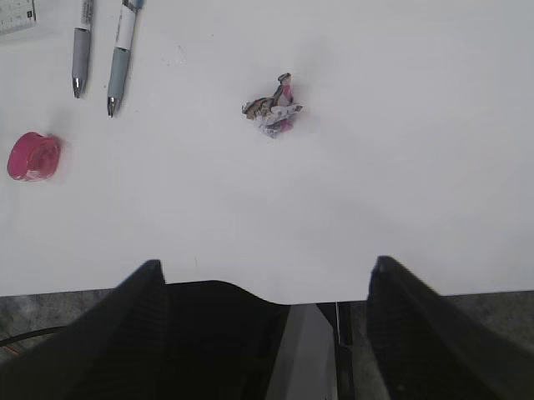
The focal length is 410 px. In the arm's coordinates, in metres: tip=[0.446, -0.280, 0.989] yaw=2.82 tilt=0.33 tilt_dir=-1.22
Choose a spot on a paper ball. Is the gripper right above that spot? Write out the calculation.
Paper ball: at (272, 107)
Going straight down, the gripper lands at: (314, 172)
Gap right in the image ≈ -0.026 m
Gap up in the image ≈ 0.049 m
Image right, in the arm's axes = (cos(yaw), sin(yaw)) = (cos(2.82), sin(2.82)) = (-0.949, 0.316)
Image up, in the arm's axes = (-sin(yaw), cos(yaw)) = (-0.316, -0.949)
Move = gap right · image right + gap up · image up = -0.026 · (-0.949, 0.316) + 0.049 · (-0.316, -0.949) = (0.009, -0.055) m
Target = tip + move = (0.446, -0.280) + (0.009, -0.055) = (0.455, -0.335) m
Distance to move = √(0.009² + (-0.055)²) = 0.056 m
Lined up (within 0.02 m)? 0.056 ≥ 0.02, so no
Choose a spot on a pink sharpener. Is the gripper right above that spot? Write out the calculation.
Pink sharpener: at (33, 155)
Going straight down, the gripper lands at: (314, 172)
Gap right in the image ≈ -0.224 m
Gap up in the image ≈ 0.011 m
Image right, in the arm's axes = (cos(yaw), sin(yaw)) = (cos(2.82), sin(2.82)) = (-0.949, 0.316)
Image up, in the arm's axes = (-sin(yaw), cos(yaw)) = (-0.316, -0.949)
Move = gap right · image right + gap up · image up = -0.224 · (-0.949, 0.316) + 0.011 · (-0.316, -0.949) = (0.209, -0.081) m
Target = tip + move = (0.446, -0.280) + (0.209, -0.081) = (0.655, -0.361) m
Distance to move = √(0.209² + (-0.081)²) = 0.224 m
Lined up (within 0.02 m)? 0.224 ≥ 0.02, so no
